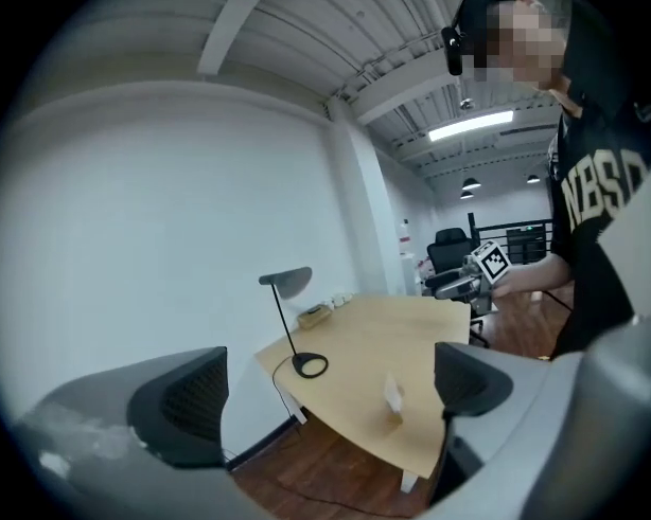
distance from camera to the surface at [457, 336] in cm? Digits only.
53.7
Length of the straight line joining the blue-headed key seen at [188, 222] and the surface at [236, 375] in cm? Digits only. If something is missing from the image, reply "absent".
absent
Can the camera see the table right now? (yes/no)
Yes
